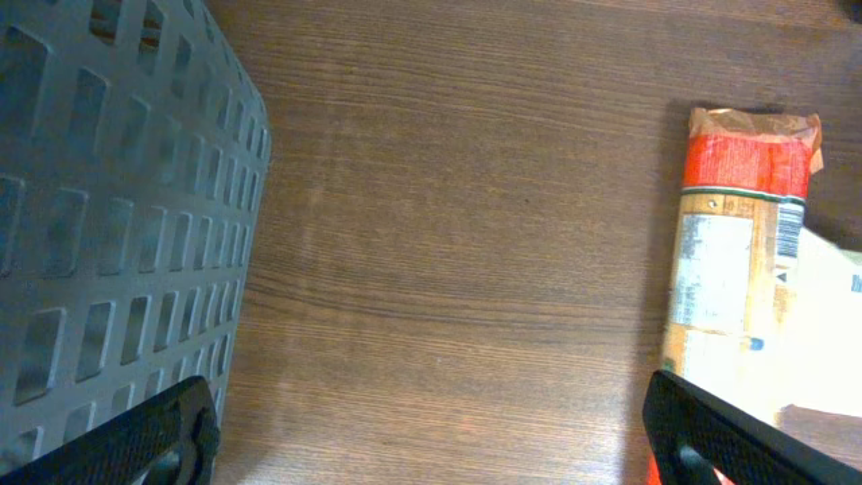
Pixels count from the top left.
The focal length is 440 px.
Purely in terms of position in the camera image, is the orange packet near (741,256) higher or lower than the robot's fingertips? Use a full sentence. In the camera image, the orange packet near (741,256) appears higher than the robot's fingertips.
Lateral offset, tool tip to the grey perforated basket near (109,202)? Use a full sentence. Measured sideways from the fingers, the position of the grey perforated basket near (109,202) is 12.4 centimetres left.
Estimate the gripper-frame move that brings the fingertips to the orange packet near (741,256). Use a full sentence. In gripper coordinates, the offset from the fingertips to the orange packet near (741,256) is 21.9 centimetres right, 7.1 centimetres down and 20.1 centimetres forward.
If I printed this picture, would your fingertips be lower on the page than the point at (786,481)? No.
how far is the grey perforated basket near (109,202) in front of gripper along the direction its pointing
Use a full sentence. The grey perforated basket near (109,202) lies ahead of the gripper tips, along the gripper axis, by 8.6 centimetres.
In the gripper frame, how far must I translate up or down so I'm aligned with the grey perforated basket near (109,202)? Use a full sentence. Looking through the wrist camera, the vertical separation between the gripper's forward line and the grey perforated basket near (109,202) is 1.3 centimetres up.
